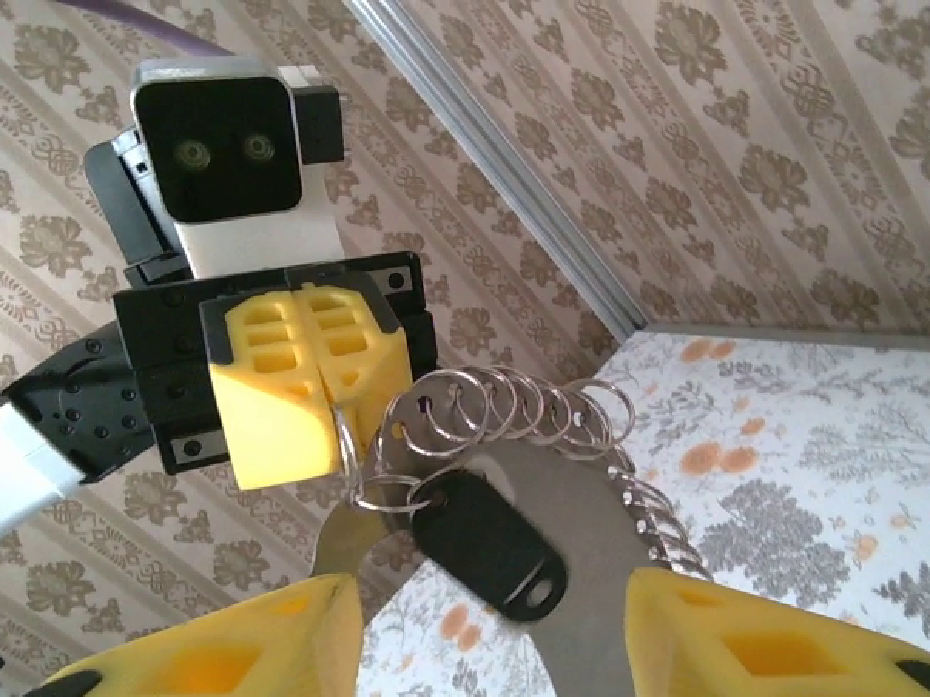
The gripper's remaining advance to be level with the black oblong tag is 5.5 centimetres.
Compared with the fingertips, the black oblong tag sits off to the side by 0.3 centimetres left.
